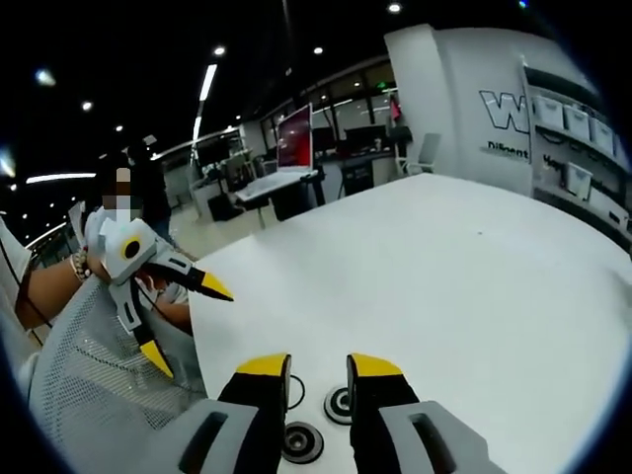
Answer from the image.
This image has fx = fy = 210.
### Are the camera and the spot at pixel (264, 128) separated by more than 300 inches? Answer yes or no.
no

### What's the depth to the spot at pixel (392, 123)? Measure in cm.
205.8 centimeters

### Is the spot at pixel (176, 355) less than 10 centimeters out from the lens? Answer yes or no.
no

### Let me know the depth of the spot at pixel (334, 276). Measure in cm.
35.9 centimeters

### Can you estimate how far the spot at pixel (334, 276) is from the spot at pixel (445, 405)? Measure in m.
0.268 meters

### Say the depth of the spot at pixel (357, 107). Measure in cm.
288.3 centimeters

